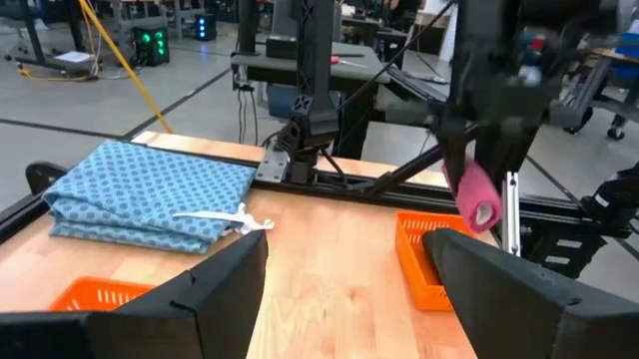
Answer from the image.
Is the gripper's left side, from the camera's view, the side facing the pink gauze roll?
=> No.
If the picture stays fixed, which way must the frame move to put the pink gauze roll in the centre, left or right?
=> Right.
